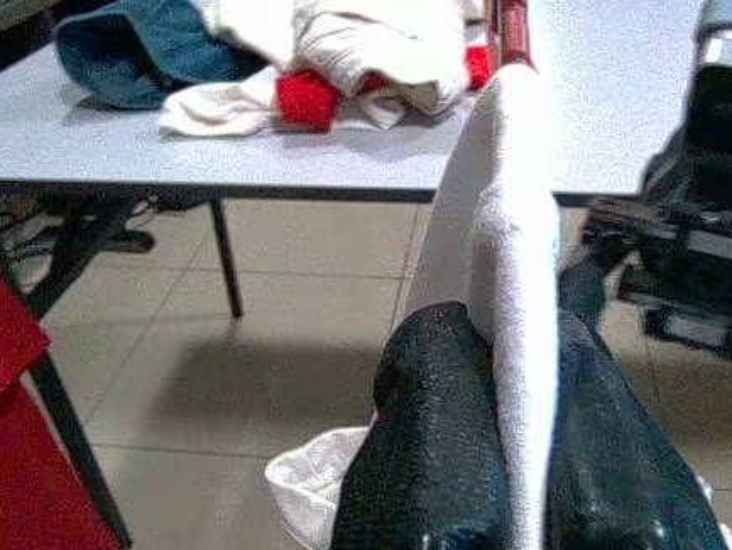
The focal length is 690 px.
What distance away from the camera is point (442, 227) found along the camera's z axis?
12.9 centimetres

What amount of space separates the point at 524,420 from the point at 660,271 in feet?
0.574

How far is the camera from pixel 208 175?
2.282 feet

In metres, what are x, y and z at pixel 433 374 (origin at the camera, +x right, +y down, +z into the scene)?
(0.007, 0.010, 0.070)

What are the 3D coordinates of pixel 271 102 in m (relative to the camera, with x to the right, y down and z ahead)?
(-0.099, -0.185, 0.760)

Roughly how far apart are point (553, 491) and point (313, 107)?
70.4 cm

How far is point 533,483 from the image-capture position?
2.43 inches

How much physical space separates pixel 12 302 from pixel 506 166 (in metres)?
0.755

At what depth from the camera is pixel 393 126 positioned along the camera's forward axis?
750 mm

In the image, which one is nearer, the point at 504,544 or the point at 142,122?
the point at 504,544

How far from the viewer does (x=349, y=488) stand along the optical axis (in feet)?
0.215

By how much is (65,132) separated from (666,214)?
2.392ft

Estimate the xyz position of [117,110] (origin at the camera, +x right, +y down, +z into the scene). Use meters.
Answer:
(-0.283, -0.189, 0.829)

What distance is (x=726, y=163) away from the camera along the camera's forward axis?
207mm

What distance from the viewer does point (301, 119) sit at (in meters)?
0.742

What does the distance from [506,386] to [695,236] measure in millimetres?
167

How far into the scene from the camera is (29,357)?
0.751 m

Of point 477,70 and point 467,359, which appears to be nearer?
point 467,359

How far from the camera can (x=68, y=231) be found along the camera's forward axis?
37.48 inches

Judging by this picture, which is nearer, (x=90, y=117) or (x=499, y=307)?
(x=499, y=307)

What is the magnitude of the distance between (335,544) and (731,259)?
0.603 ft
